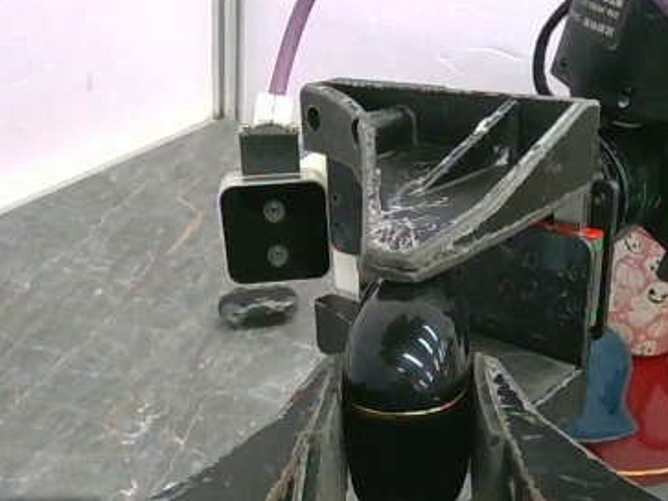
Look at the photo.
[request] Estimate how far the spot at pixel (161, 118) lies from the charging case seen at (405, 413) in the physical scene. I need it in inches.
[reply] About 33.8 in apart.
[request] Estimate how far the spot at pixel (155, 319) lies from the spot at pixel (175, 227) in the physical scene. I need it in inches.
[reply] About 5.9 in apart.
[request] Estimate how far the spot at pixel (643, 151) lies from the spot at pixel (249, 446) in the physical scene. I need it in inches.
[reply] About 9.1 in apart.
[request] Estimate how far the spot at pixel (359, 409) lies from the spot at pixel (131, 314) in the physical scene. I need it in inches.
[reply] About 20.6 in apart.
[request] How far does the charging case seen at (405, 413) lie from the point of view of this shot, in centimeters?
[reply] About 12.2 cm.
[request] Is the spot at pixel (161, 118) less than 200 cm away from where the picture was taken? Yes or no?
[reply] yes
